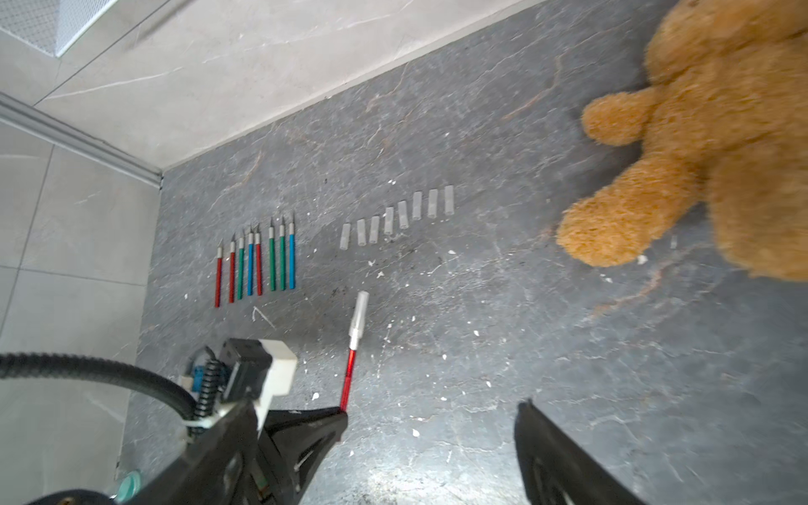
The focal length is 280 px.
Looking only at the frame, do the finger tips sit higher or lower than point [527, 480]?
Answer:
higher
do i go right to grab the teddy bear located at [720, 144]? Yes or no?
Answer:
yes
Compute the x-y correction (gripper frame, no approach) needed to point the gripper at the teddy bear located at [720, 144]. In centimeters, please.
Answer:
right by 28.9 cm / up by 5.7 cm
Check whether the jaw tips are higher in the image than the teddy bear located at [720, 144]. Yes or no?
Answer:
no
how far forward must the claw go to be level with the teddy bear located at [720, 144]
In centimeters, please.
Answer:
~20.1 cm
